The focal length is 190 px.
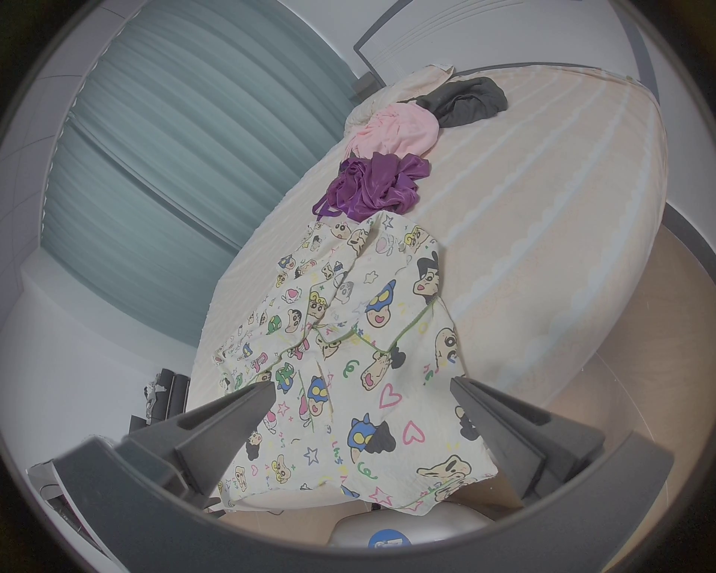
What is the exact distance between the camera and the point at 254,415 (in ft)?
0.226

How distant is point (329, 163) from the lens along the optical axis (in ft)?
2.771

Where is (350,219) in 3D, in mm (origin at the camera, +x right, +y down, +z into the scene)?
(-15, -139, 388)

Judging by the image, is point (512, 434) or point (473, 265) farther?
point (473, 265)

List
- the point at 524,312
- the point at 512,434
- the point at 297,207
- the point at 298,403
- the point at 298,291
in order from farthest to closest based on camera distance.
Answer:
the point at 297,207 > the point at 298,291 > the point at 298,403 > the point at 524,312 > the point at 512,434

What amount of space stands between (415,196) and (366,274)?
148 millimetres

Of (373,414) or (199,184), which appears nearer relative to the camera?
(373,414)

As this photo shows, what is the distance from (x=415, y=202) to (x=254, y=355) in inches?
16.60

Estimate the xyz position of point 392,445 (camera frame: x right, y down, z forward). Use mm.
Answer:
(31, 143, 143)

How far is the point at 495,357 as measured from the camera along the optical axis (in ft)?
0.439

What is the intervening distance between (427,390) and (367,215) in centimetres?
28.4

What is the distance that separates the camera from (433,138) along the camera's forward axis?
0.339m

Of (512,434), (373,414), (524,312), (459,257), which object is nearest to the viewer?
(512,434)

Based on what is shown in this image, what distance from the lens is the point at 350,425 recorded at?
17.5 centimetres

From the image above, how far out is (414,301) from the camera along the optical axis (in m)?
0.189

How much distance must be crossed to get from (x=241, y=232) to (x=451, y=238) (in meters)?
1.706

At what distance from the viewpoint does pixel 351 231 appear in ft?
1.117

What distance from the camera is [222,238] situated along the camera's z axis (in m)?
1.422

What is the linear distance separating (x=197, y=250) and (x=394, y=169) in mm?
1829

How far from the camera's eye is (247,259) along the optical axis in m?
0.927

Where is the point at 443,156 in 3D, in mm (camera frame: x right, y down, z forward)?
(166, -251, 310)

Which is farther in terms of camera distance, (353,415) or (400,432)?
(353,415)

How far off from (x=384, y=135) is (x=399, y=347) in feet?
1.400
